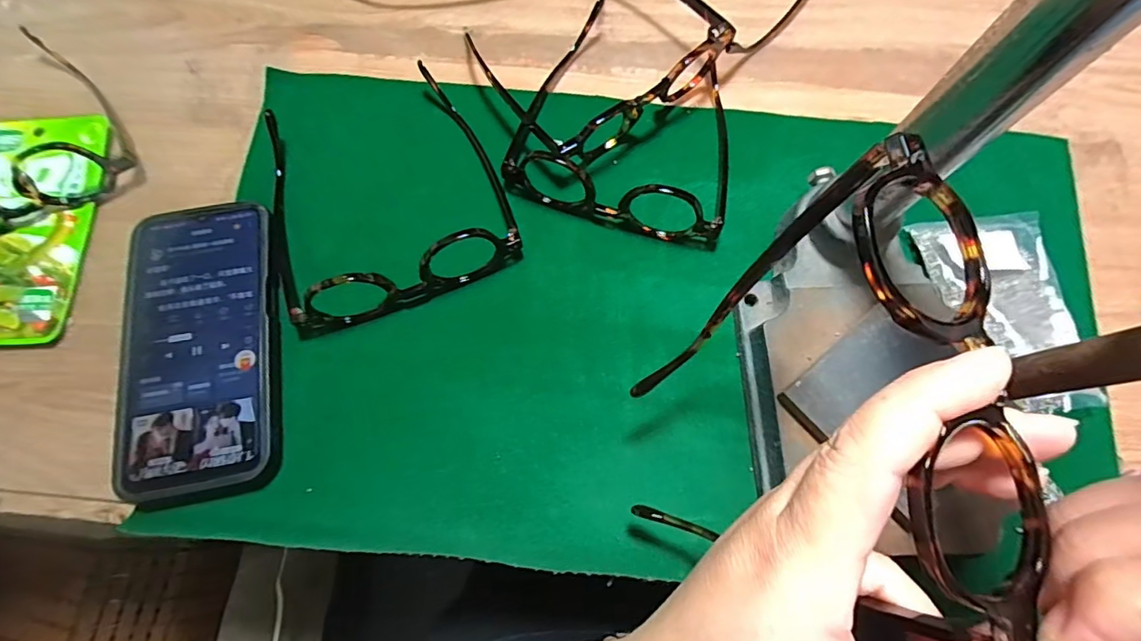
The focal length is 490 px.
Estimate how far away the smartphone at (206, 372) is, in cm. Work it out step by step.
Edges: (197, 207), (195, 500)
Physical size across the view ≈ 16.8 cm
Size in the image = √((197 - 195)² + (500 - 207)²) = 293 px
Depth = focal length × physical size / size in the image = 490 × 16.8 / 293 = 28.1 cm
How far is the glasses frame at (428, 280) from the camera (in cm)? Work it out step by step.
Edges: (272, 259), (504, 188)
Physical size across the view ≈ 14.7 cm
Size in the image = √((504 - 272)² + (259 - 188)²) = 243 px
Depth = focal length × physical size / size in the image = 490 × 14.7 / 243 = 29.6 cm
